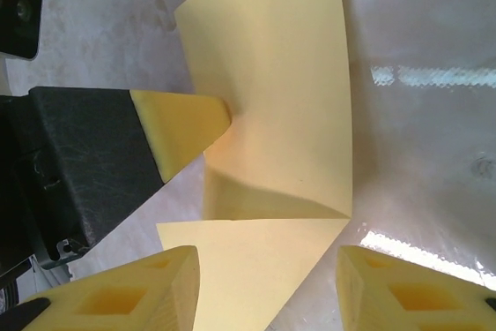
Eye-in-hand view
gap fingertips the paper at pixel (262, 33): 0.09 metres.
